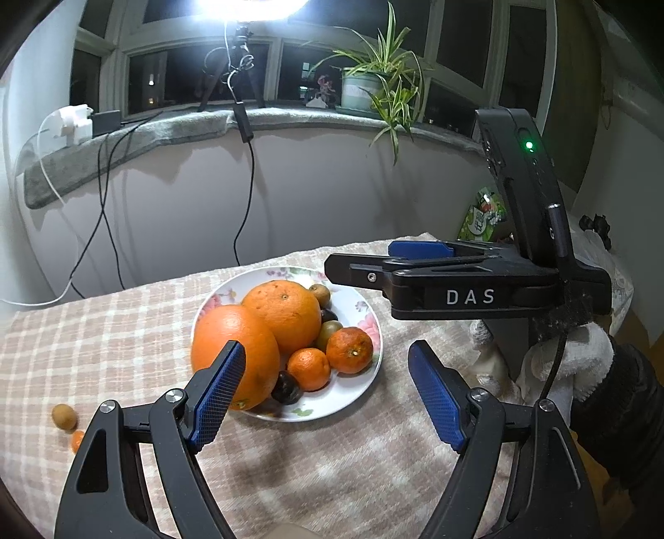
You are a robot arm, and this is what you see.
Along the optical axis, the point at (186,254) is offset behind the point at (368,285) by 30.8 centimetres.
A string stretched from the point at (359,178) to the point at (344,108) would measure 17.4 centimetres.
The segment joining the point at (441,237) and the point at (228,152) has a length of 67.6 centimetres.
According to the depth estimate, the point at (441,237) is 77.1 centimetres from the camera.
